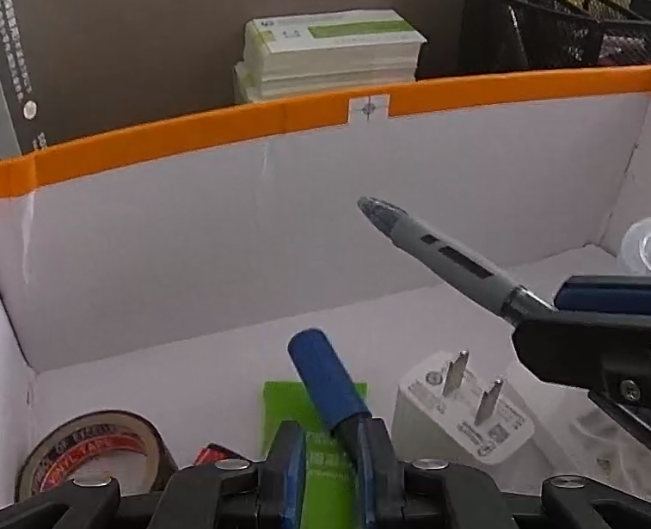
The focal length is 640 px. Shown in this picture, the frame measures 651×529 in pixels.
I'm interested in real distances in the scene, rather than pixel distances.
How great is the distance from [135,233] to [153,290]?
2.9cm

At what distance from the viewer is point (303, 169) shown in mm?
224

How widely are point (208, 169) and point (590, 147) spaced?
16.7 cm

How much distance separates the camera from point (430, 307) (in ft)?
0.923

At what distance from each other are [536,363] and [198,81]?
296mm

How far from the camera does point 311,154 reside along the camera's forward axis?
22.1 cm

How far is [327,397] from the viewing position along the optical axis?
0.692 feet

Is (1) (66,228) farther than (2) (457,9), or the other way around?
(2) (457,9)

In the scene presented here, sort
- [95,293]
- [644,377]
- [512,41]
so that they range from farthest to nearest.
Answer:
[512,41]
[95,293]
[644,377]

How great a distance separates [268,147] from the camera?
214 millimetres

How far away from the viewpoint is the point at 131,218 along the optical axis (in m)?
0.212

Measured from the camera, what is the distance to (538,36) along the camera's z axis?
32.7cm

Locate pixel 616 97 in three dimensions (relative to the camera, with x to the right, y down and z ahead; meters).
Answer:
(0.125, -0.073, 0.251)

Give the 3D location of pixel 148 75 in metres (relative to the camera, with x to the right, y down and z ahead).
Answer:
(-0.107, -0.115, 0.368)

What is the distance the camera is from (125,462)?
205mm

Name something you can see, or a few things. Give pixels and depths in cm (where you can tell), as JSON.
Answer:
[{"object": "blue-capped marker", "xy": [328, 384], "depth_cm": 21.3}, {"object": "grey pen", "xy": [440, 255], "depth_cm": 17.4}, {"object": "green package", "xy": [311, 513]}, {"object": "tape roll", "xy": [96, 449], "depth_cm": 20.8}, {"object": "white plug adapter", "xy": [466, 410], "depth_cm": 17.3}, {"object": "mesh organiser", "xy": [604, 32]}]

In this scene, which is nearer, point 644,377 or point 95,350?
point 644,377

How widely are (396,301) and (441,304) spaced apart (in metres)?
0.021
